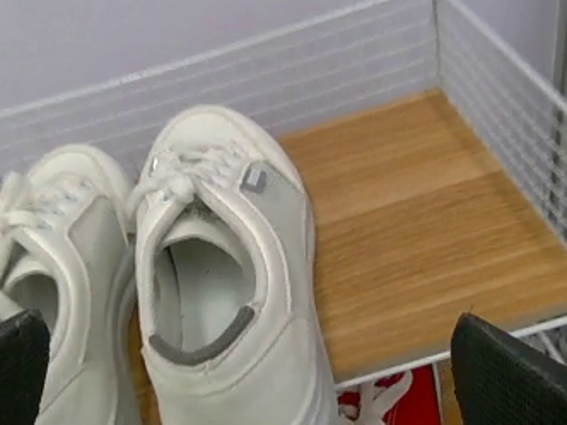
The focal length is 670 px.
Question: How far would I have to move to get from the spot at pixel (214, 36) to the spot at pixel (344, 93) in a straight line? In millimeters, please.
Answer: 124 millimeters

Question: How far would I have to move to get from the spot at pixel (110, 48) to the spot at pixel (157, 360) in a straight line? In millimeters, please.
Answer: 333 millimeters

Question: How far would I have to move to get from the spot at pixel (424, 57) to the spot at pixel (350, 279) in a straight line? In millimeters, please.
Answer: 175 millimeters

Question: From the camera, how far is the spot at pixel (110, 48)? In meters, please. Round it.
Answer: 0.50 meters

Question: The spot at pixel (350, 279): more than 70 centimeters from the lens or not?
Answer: nope

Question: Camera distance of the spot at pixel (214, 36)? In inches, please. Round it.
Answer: 20 inches

